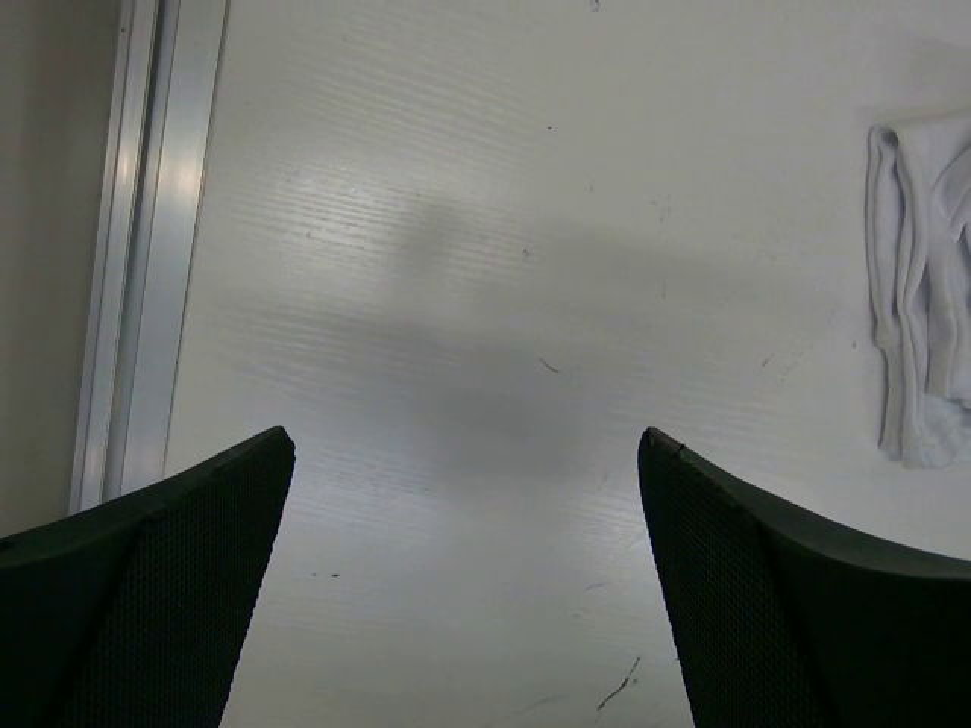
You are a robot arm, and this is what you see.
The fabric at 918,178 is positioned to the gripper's right.
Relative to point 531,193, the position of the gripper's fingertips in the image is lower.
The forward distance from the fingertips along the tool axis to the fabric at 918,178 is 18.4 cm.
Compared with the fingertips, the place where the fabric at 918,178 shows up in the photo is higher.
